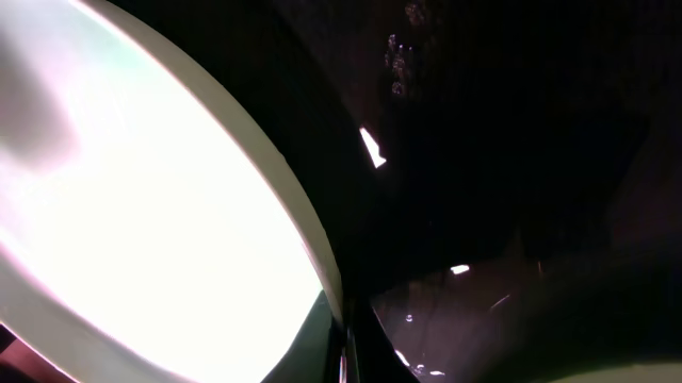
Prompt: Measured from the camera, is the spot at pixel (x=204, y=294) farther than the spot at pixel (x=340, y=46)? True or false?
Response: true

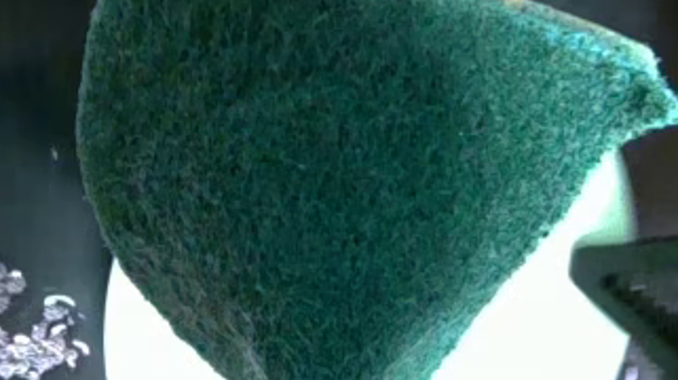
Prompt: Measured from the camera, is the spot at pixel (x=79, y=292) farther than the spot at pixel (x=586, y=313)? True or false?
Response: false

